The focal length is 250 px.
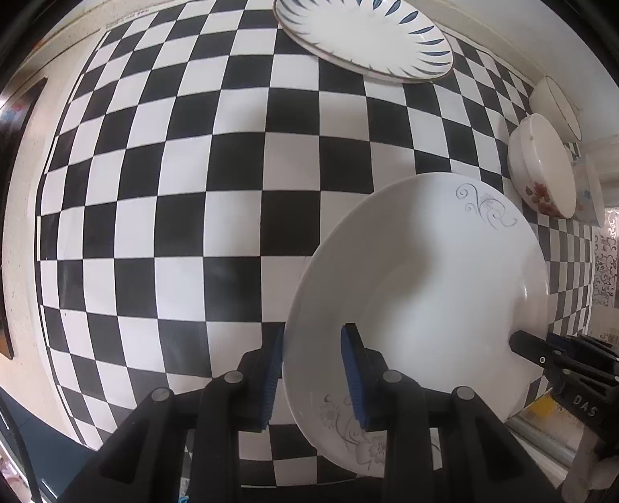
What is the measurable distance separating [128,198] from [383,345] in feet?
0.702

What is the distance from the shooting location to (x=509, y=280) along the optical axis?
0.149 metres

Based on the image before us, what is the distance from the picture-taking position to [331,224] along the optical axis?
0.169 metres

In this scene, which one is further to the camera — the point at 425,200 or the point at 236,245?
the point at 236,245

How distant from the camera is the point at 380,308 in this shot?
0.488 ft

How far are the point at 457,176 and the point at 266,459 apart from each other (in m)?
0.267

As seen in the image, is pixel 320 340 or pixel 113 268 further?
pixel 113 268

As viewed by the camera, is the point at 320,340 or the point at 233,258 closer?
the point at 320,340

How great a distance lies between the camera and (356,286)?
0.137 m

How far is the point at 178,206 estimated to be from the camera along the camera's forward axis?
0.155 metres

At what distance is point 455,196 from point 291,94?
0.144m

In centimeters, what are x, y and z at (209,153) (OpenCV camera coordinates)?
(-7.2, -7.2, 15.8)

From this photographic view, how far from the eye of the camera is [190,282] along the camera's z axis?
6.08 inches

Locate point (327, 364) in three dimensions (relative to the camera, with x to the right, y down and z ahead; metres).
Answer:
(0.010, 0.062, 0.126)

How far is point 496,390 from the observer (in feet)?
0.444

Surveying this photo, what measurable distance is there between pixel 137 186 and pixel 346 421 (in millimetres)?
217

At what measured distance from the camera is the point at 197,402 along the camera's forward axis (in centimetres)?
6.5

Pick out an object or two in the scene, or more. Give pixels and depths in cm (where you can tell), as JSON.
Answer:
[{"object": "blue-leaf plate", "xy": [364, 33]}, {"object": "checkered cloth", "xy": [168, 193], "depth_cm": 15.3}, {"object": "white plate", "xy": [429, 274], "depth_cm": 15.5}, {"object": "red-flowered bowl", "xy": [541, 169]}, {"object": "plain white bowl", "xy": [557, 105]}]
